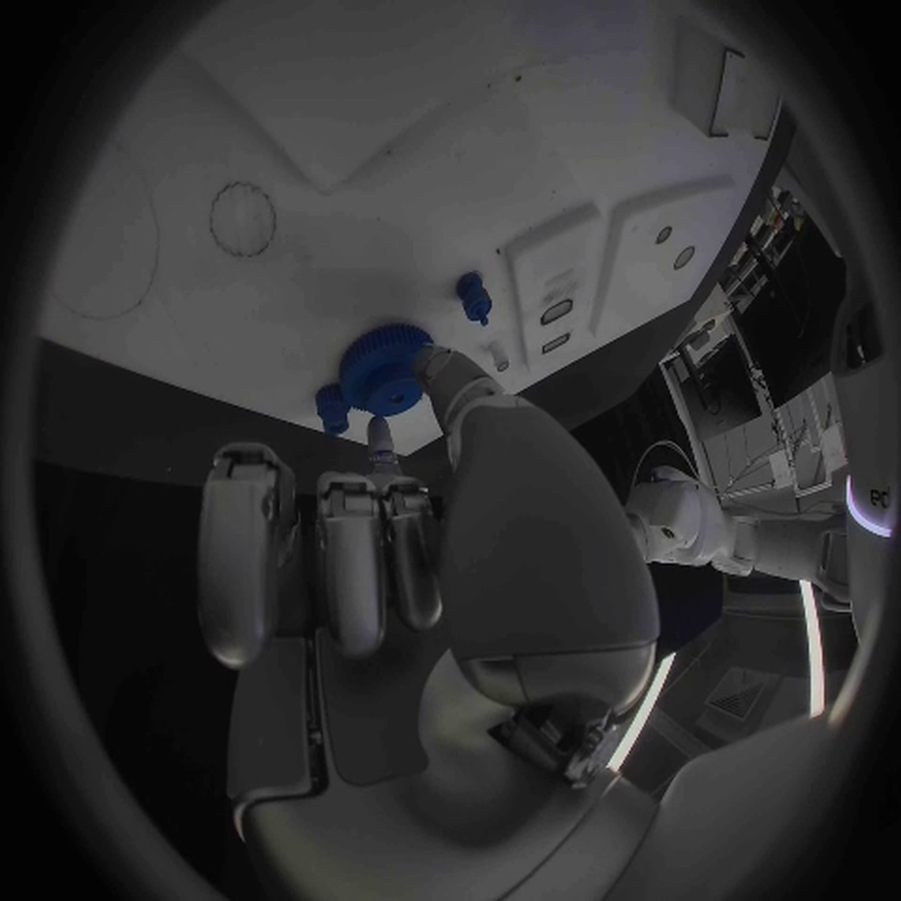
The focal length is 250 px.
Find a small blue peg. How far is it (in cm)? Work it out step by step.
Location: (472, 293)
Endpoints: (464, 277), (485, 323)
Span in the image = sqrt((485 - 464)^2 + (323 - 277)^2) = 51 px
Real span ≈ 2.2 cm
Distance = focal length * real span / span in the image = 250 * 2.2 / 51 = 10.8 cm
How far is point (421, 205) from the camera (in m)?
0.077
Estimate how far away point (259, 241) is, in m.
0.062
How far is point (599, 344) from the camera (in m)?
0.224
